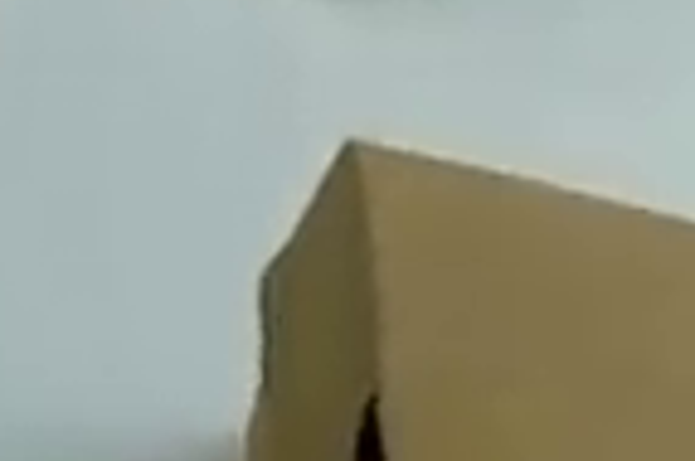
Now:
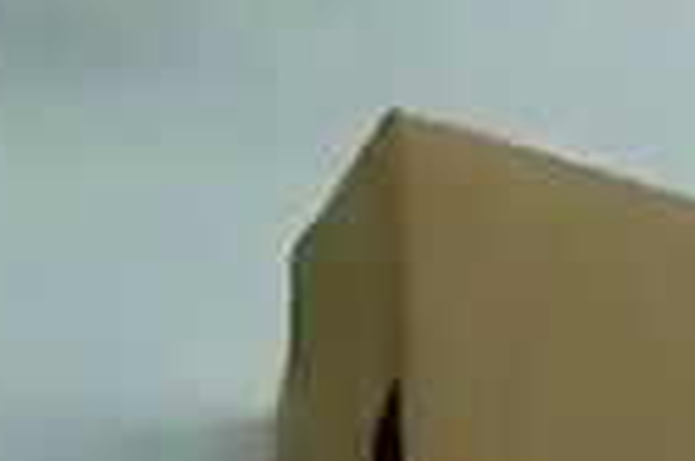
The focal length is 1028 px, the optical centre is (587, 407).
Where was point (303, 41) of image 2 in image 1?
[542, 7]
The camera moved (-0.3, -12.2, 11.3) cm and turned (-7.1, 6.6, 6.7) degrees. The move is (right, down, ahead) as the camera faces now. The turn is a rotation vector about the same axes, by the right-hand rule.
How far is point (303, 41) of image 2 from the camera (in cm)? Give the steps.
In image 1: (542, 7)
Lens distortion: too large to triangulate
Depth by eye ≈ 34.3 cm
